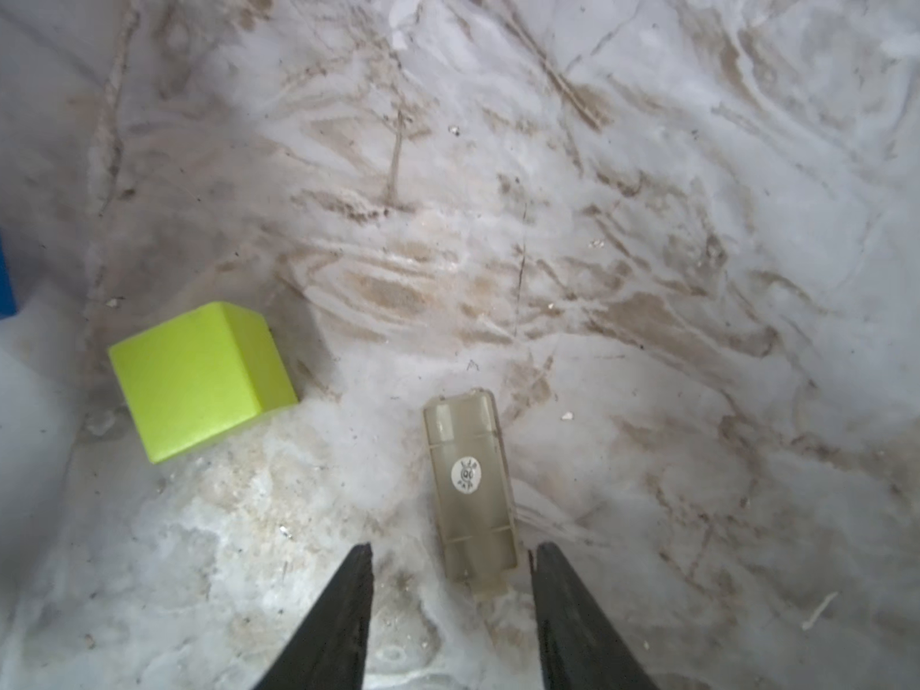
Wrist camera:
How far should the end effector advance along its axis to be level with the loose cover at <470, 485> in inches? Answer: Roughly 1.4 inches ahead of the tips.
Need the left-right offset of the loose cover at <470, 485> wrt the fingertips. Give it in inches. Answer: It comes to 0.3 inches to the right.
